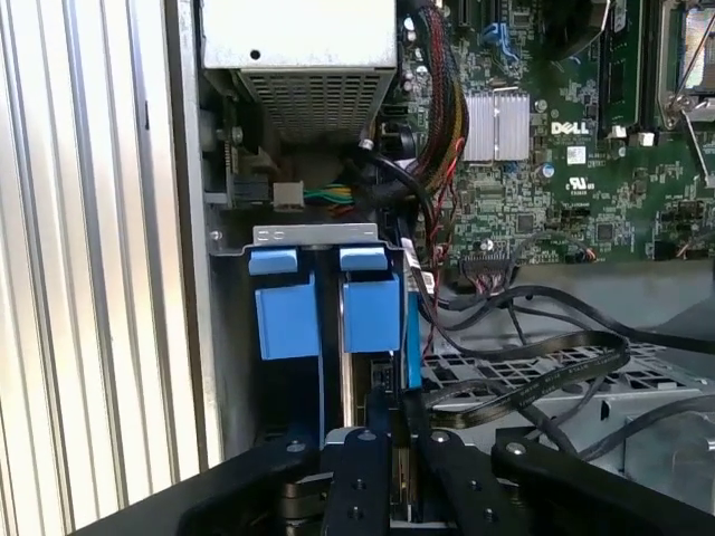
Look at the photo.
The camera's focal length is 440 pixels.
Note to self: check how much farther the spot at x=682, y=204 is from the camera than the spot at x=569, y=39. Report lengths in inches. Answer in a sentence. The front-to-back separation from the spot at x=569, y=39 back to the spot at x=682, y=204 is 2.7 inches.
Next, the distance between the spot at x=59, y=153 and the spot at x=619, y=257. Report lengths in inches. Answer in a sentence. A string stretched from the spot at x=59, y=153 to the spot at x=619, y=257 would measure 15.5 inches.
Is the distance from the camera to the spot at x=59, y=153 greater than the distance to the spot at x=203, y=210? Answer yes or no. yes
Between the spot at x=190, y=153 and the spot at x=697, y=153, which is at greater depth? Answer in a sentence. In terms of distance to the camera, between the spot at x=190, y=153 and the spot at x=697, y=153 the larger belongs to the spot at x=697, y=153.
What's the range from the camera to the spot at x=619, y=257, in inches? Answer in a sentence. From where the picture was taken, the spot at x=619, y=257 is about 12.4 inches away.
